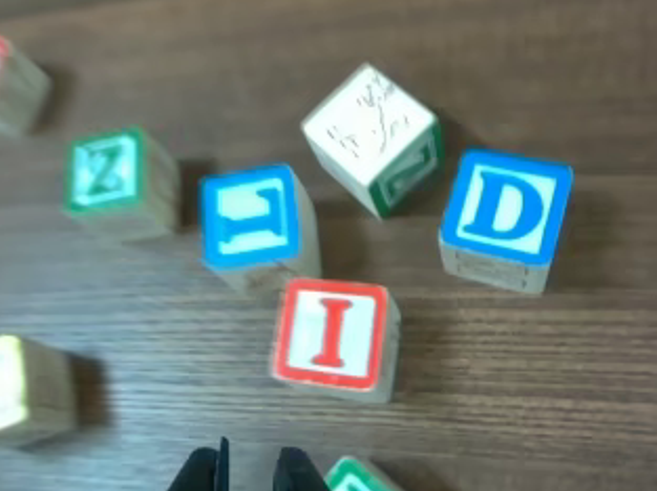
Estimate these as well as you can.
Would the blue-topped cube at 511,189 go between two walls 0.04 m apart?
yes
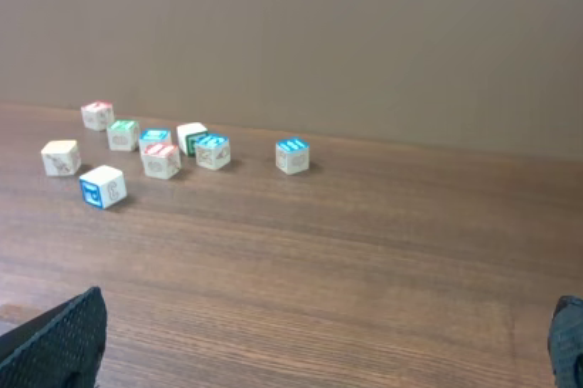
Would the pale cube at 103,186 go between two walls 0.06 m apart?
yes
